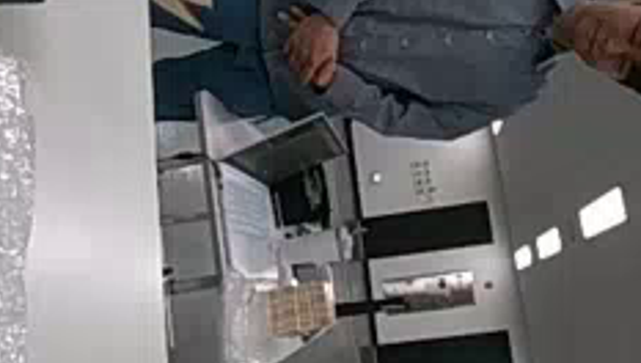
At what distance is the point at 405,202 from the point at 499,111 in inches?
282.74

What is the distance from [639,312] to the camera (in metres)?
4.517

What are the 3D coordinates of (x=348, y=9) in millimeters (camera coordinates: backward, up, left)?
(-1155, 327, -53)

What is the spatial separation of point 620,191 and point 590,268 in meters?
1.206

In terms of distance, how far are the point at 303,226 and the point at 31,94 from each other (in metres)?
1.281

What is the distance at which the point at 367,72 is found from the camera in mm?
1264

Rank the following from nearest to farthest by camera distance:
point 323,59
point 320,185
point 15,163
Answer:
point 15,163 < point 323,59 < point 320,185

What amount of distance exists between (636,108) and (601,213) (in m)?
1.156

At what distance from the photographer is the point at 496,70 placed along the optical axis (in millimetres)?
1276

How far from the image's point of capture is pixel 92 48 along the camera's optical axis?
1.873ft

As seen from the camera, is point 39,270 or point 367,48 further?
point 367,48

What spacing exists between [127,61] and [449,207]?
26.645 feet

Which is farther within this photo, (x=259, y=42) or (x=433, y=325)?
(x=433, y=325)

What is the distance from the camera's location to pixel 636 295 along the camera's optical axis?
4526 millimetres

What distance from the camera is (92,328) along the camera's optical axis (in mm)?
489

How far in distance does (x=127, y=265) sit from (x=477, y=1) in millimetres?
915

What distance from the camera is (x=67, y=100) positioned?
515 mm

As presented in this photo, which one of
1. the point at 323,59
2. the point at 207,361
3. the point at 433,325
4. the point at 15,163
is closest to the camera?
the point at 15,163

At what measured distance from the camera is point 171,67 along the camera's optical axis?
1361mm

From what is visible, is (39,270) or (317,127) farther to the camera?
(317,127)

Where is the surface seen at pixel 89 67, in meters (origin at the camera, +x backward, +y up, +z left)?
(-0.560, 0.105, 0.213)

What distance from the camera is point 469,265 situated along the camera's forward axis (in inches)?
333.24

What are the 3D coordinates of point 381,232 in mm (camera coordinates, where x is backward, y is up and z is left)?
(-8686, -747, -885)
